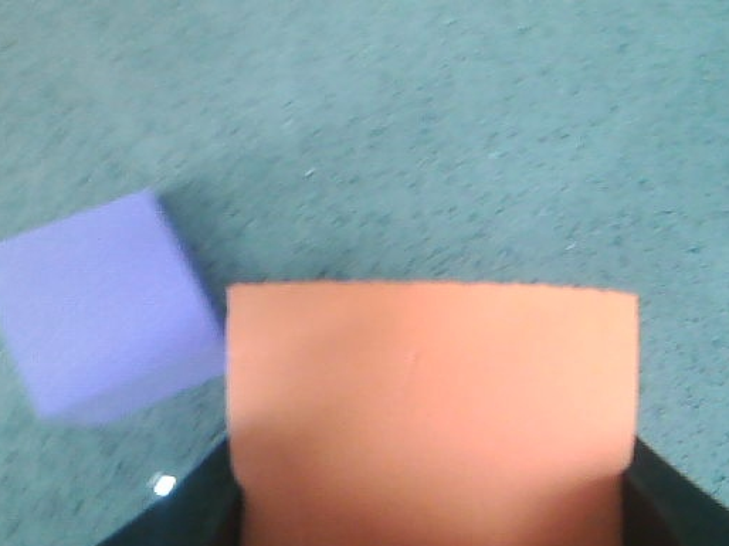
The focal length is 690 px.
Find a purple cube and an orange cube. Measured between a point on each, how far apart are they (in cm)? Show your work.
Purple cube: at (94, 304), depth: about 23.0 cm
Orange cube: at (430, 470), depth: about 9.4 cm
Offset in the image plane: about 11.3 cm
Depth offset = 23.0 - 9.4 = 13.6 cm
Distance = sqrt(offset in the image plane^2 + depth offset^2) = sqrt(11.3^2 + 13.6^2) = 17.7 cm
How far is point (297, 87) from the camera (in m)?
0.32
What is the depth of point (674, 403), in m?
0.32
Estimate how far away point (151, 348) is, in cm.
23.0
